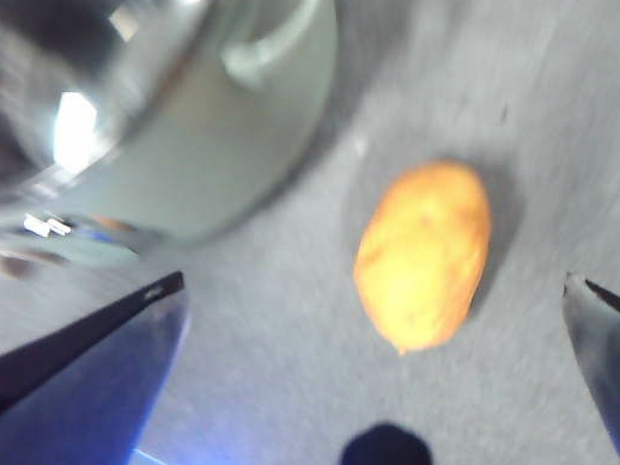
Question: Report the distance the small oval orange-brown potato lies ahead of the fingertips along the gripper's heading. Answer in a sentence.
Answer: I'd say 103 millimetres.

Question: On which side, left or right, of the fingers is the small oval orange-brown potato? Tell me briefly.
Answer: Right!

